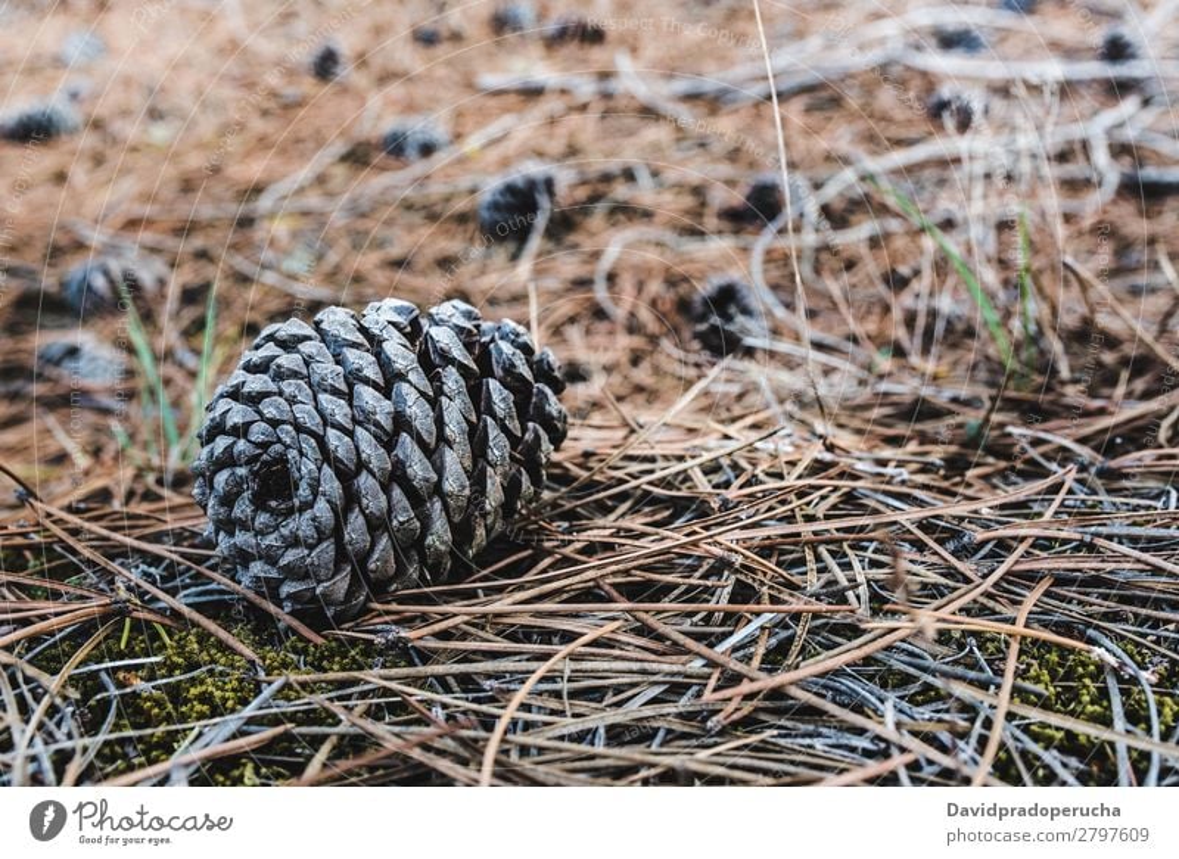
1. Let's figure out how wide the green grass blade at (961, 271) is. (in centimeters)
0.5 cm.
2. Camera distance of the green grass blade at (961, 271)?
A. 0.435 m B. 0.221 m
A
